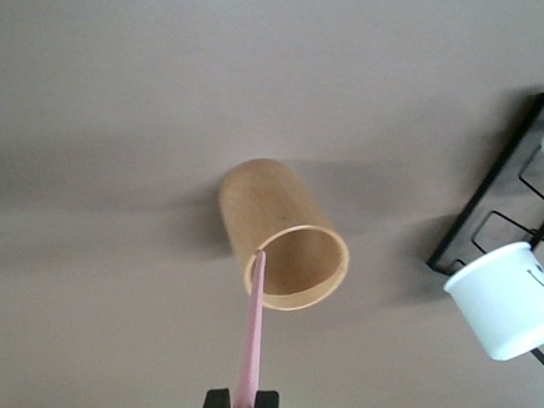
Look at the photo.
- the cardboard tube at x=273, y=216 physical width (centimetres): 7.6
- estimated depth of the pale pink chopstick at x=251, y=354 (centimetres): 19.2
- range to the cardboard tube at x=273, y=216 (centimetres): 35.8
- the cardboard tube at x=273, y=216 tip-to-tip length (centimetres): 13.9
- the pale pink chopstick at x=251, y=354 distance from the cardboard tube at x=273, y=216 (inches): 7.0
